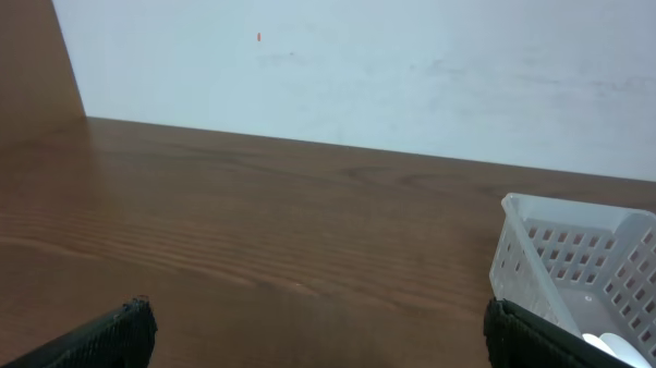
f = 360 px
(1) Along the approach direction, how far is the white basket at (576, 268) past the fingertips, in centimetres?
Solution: 20 cm.
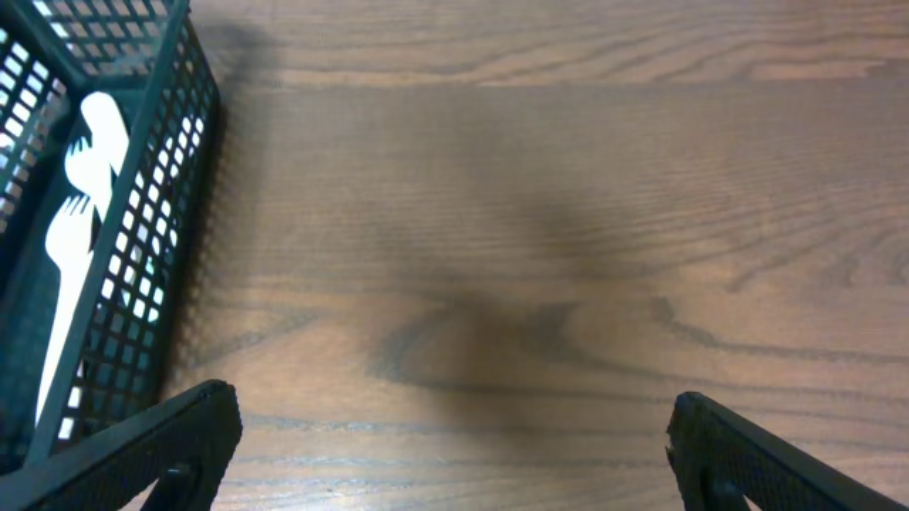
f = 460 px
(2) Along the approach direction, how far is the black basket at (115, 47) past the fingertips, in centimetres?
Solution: 28 cm.
